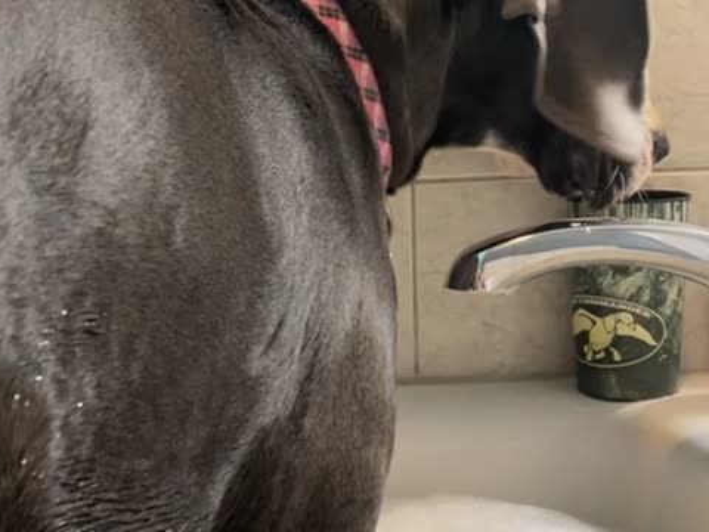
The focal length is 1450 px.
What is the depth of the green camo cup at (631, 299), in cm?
129.9
